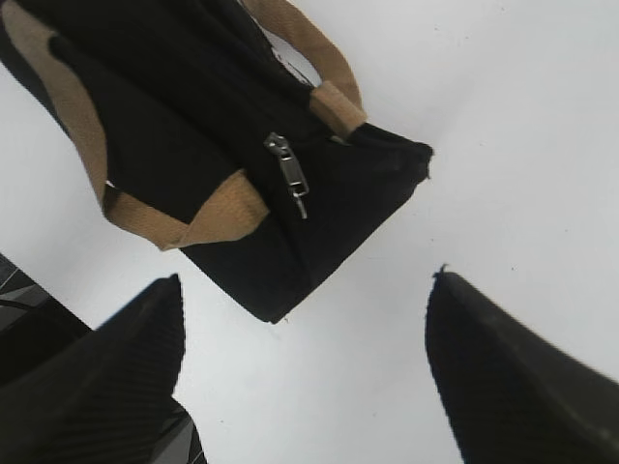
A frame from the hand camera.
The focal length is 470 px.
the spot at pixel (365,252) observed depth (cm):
38.5
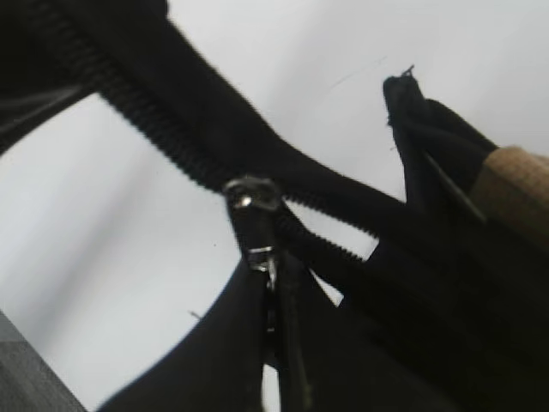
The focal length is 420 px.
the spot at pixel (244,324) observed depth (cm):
7.9
